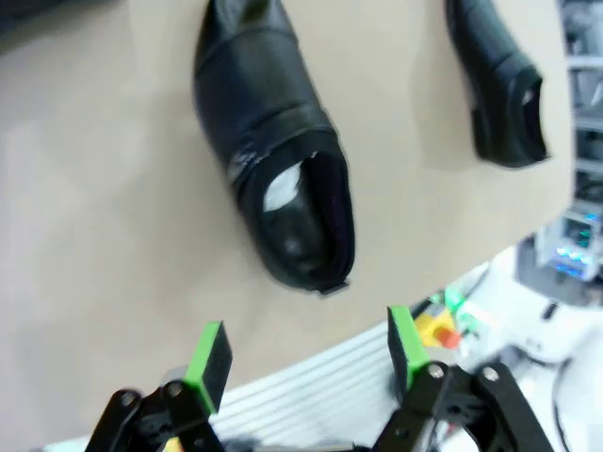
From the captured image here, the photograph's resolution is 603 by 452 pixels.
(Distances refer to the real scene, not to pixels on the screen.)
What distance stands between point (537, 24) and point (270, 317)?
0.630 m

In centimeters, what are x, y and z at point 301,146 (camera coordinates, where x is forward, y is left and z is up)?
(21.5, 0.3, 5.4)

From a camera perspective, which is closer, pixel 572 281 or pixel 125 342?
pixel 125 342

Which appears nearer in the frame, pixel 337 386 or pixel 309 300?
pixel 309 300

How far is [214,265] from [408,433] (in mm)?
259

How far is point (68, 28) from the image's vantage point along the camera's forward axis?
19.8cm

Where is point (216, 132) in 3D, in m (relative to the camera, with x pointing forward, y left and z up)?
(0.244, 0.067, 0.074)

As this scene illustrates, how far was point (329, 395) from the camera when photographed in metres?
0.602

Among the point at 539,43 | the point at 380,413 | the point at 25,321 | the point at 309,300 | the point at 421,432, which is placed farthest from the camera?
the point at 380,413

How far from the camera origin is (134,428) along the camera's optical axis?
88mm

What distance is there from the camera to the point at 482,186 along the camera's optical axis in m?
0.432

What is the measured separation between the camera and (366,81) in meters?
0.321

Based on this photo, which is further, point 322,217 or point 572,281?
point 572,281

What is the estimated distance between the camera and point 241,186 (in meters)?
0.232

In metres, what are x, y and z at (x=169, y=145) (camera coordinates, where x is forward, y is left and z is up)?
(0.265, 0.113, 0.072)

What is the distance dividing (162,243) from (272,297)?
0.402ft

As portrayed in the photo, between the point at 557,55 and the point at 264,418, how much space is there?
87.2cm

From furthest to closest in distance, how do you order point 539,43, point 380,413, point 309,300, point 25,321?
1. point 380,413
2. point 539,43
3. point 309,300
4. point 25,321

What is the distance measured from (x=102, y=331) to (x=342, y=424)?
21.78 inches

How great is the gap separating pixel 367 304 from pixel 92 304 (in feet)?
0.980

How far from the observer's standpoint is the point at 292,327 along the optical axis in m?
0.361

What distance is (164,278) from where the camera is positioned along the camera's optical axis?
0.291 meters

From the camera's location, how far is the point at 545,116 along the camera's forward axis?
1.537 ft
